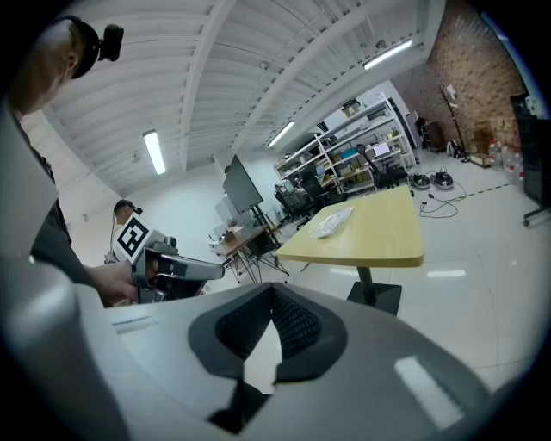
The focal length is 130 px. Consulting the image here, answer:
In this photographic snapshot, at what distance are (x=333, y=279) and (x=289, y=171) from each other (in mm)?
3874

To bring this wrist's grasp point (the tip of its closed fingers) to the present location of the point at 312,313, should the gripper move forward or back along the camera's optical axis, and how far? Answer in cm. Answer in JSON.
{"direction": "back", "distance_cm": 4.4}

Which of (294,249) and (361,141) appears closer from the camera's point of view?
(294,249)

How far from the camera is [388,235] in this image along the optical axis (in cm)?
33.9

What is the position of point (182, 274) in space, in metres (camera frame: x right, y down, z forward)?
(-0.145, 0.087, 0.169)

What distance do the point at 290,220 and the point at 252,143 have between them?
9.373 ft

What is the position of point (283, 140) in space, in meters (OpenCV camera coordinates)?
(0.311, -2.791, 4.253)

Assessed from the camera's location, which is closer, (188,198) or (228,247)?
(228,247)

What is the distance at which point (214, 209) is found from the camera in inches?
124.19

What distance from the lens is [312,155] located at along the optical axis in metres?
4.035

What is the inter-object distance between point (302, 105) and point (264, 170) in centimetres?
230.9

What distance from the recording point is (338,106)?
272.1cm

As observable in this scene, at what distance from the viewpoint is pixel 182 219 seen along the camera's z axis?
268.8 cm

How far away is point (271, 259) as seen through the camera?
2309 millimetres

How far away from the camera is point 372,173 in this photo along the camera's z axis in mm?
1883

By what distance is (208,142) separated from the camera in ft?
8.790

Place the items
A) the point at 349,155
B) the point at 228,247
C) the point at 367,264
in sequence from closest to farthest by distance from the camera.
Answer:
the point at 367,264 → the point at 228,247 → the point at 349,155

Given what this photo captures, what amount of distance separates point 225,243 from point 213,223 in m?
1.533

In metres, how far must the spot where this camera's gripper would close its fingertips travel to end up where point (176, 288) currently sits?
0.196

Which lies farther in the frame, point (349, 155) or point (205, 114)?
point (349, 155)

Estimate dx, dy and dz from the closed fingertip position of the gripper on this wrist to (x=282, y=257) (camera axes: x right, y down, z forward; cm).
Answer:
(4.6, 14.1, 53.1)

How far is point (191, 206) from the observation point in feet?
9.345

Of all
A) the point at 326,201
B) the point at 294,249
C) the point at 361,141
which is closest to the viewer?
the point at 294,249

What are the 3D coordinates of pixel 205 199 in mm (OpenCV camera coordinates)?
(-1772, -489, 3060)

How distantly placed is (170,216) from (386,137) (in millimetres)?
5269

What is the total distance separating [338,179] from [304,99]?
2358mm

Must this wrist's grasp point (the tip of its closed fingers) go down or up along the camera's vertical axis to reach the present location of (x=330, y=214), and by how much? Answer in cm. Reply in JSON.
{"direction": "up", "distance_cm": 8.3}
